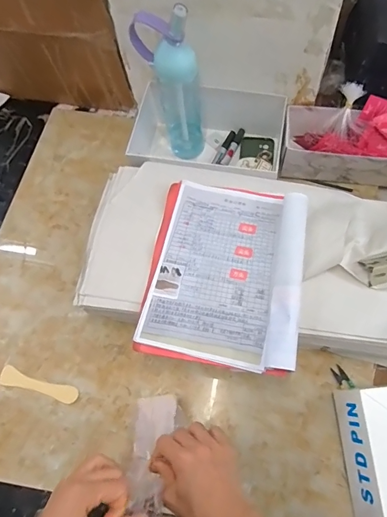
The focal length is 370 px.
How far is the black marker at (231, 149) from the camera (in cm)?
84.5
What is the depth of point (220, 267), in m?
0.586
